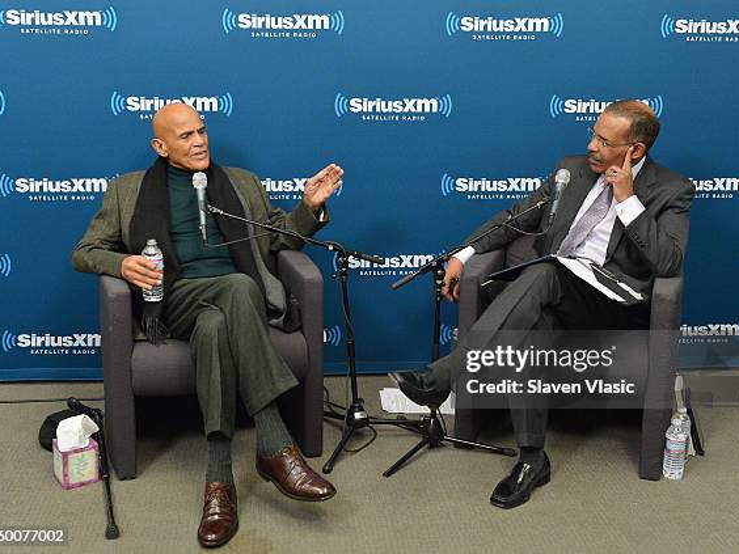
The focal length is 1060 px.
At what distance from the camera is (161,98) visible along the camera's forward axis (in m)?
4.10

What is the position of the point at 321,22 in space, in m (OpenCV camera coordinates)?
(-0.18, -0.98, 4.10)

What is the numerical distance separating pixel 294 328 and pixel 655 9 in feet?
6.49

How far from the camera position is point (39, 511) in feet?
10.6

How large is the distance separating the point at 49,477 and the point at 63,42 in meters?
1.63

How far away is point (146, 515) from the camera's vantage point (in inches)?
127

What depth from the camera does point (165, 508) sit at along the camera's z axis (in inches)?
128

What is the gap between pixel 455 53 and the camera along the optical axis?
13.8ft

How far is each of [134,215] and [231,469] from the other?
3.17ft

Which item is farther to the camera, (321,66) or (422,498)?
(321,66)

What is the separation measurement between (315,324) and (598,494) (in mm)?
1063

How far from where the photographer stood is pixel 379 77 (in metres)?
4.18

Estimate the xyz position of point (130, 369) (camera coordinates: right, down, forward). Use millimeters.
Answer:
(-756, 294, 3366)

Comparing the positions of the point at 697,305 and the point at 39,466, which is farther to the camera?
the point at 697,305

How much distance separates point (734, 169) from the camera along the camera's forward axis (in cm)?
441

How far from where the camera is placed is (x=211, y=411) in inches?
127

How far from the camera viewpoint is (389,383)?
4.42m

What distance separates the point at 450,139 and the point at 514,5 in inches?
22.7

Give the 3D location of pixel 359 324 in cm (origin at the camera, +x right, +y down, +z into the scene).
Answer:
(-4, 20, 445)

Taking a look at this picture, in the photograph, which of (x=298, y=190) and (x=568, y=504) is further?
(x=298, y=190)

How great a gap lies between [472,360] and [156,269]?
105 centimetres
